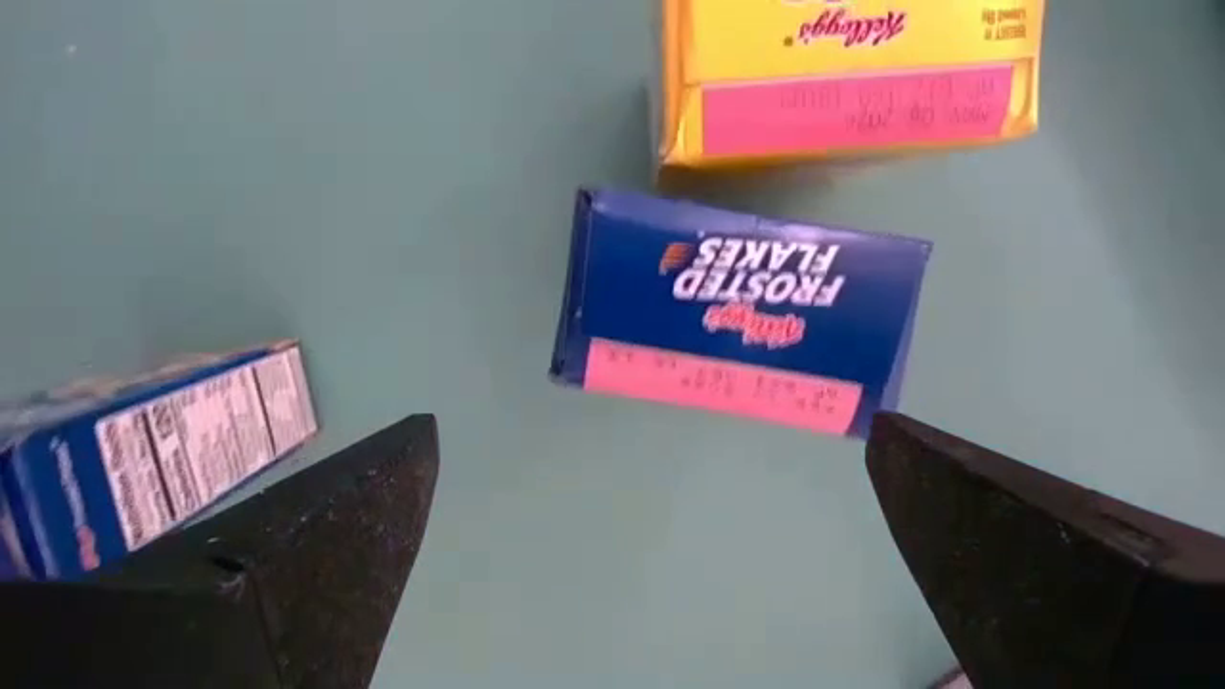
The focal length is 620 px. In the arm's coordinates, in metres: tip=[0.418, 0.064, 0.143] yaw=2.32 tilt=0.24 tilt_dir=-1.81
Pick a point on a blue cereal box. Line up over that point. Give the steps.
Blue cereal box: pixel (737, 312)
Going straight down, the gripper lands at: (671, 420)
Gap right in the picture ~ 0.013 m
Gap up in the picture ~ 0.022 m
Picture right, in the arm's axes = (cos(yaw), sin(yaw)) = (cos(2.32), sin(2.32)) = (-0.681, 0.732)
Picture up, in the arm's axes = (-sin(yaw), cos(yaw)) = (-0.732, -0.681)
Move = gap right * picture right + gap up * picture up = 0.013 * (-0.681, 0.732) + 0.022 * (-0.732, -0.681) = (-0.025, -0.005) m
New position = tip + move = (0.418, 0.064) + (-0.025, -0.005) = (0.393, 0.059) m
Length of the move = sqrt((-0.025)**2 + (-0.005)**2) = 0.025 m
Lined up already (within 0.02 m)? 0.025 >= 0.02, so no
